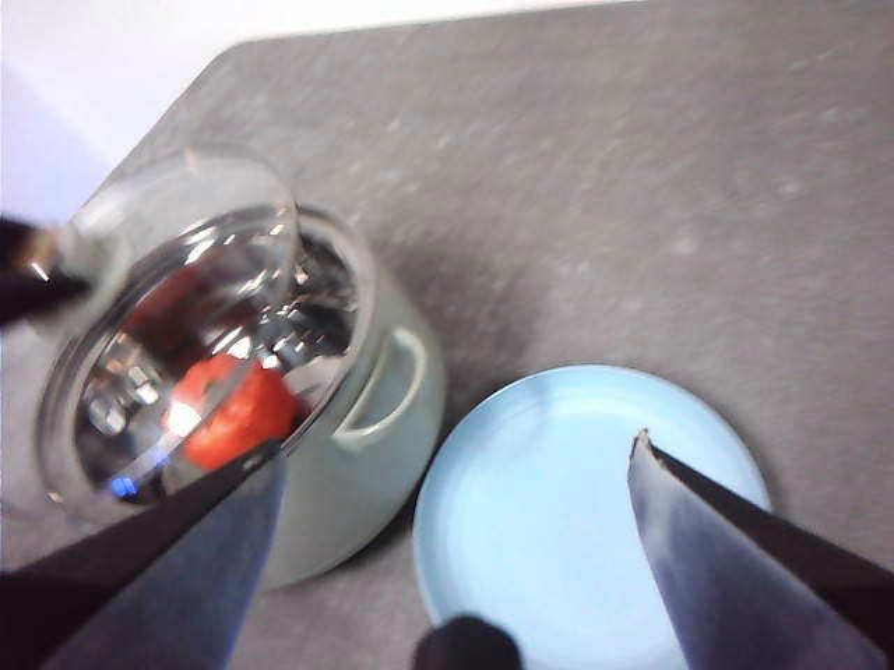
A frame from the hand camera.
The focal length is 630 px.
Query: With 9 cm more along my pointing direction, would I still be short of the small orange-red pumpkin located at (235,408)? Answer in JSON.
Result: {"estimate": true}
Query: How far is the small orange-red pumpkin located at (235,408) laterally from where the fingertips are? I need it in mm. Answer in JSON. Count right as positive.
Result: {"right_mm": -136}
